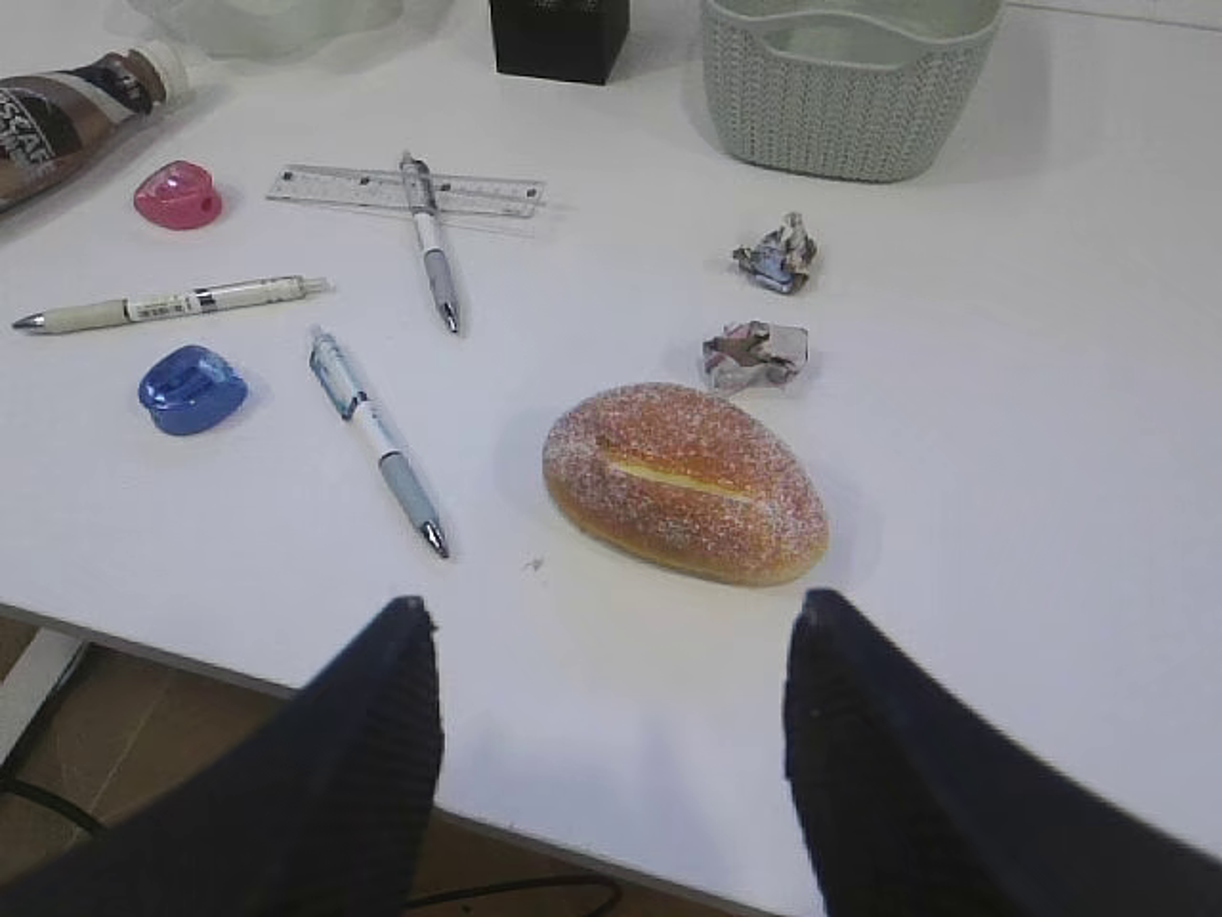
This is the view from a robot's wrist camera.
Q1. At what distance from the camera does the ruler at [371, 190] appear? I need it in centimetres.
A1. Looking through the camera, the ruler at [371, 190] is about 52.7 cm away.

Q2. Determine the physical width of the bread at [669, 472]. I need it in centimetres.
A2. To fit around the bread at [669, 472], the fingers should spread 6.5 cm.

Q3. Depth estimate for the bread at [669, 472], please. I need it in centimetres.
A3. The bread at [669, 472] lies at roughly 33.8 cm from the camera.

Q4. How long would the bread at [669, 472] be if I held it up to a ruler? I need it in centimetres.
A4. The maximum extent of the bread at [669, 472] is roughly 11.1 cm.

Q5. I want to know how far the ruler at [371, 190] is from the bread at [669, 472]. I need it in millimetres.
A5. The real-world distance between the ruler at [371, 190] and the bread at [669, 472] is approximately 286 mm.

